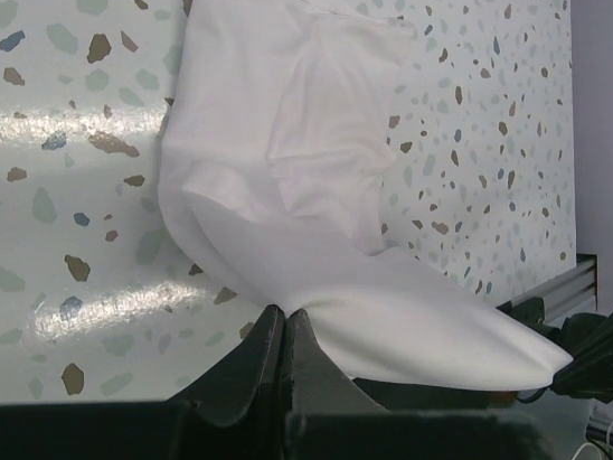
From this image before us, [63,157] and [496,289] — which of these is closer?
[63,157]

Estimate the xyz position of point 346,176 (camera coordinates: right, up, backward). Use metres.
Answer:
(0.035, 0.047, -0.389)

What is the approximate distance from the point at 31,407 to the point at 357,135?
38.6cm

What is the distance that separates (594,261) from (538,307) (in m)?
0.20

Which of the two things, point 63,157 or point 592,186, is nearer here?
point 63,157

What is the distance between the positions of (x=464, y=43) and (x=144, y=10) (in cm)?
36.0

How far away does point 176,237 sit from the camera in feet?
0.96

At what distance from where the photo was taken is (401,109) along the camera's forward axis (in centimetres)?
44.1

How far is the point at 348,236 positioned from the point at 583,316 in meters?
0.30

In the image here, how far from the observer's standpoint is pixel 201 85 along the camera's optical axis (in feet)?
1.00

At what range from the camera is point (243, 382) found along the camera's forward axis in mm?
82

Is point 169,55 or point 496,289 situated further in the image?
point 496,289

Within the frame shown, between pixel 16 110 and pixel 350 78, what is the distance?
0.26 metres

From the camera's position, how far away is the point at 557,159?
25.37 inches

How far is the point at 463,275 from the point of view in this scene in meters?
0.52

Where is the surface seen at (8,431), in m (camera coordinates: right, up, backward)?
(-0.022, -0.015, -0.032)

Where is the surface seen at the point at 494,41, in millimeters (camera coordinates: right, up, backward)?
(231, 230, -535)

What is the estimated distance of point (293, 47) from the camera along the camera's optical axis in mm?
357

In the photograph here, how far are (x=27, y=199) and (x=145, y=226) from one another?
7.0cm

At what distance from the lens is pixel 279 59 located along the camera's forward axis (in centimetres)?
34.8

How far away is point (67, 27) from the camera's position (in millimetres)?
266

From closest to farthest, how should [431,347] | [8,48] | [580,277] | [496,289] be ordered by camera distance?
[431,347]
[8,48]
[496,289]
[580,277]

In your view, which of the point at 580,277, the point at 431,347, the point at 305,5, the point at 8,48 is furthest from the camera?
the point at 580,277
